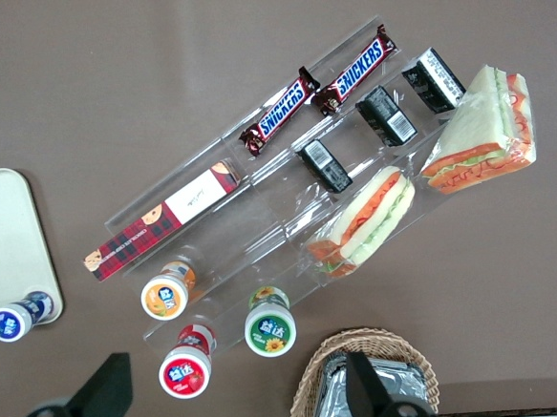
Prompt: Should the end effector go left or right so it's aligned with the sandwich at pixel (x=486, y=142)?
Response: right

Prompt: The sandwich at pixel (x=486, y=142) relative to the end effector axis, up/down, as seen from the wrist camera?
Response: up 110 millimeters

